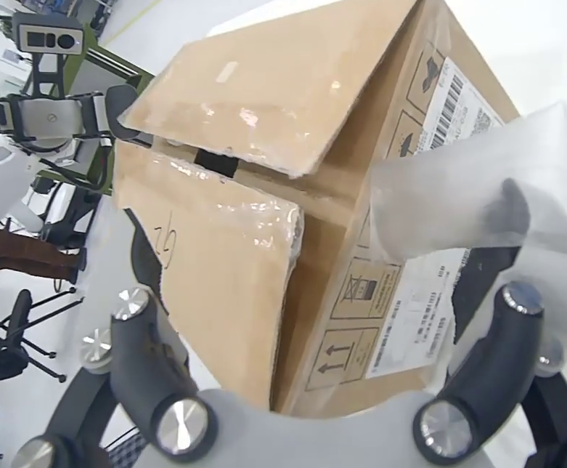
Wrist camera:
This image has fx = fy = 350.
**What's the camera-distance offset of the surface at column 6, row 63 beyond the surface at column 66, row 261? Round it.**
1.68 m

**What's the camera-distance offset of the surface at column 497, row 89 beyond the surface at column 356, row 294? Round it.**
0.03 m

**What's the camera-distance offset of the surface at column 74, row 231 beyond the surface at column 401, row 274? Round it.**
2.86 m

**If I'm looking through this camera, how far away is the surface at column 111, row 90? Round it.**
0.38 m

**In the actual world, the surface at column 356, row 294 is how far from the surface at column 111, row 90? Round it.**
0.36 m

**Please compute the straight-line distance between the surface at column 6, row 63 and the surface at column 401, row 274. Round it.**
6.31 m

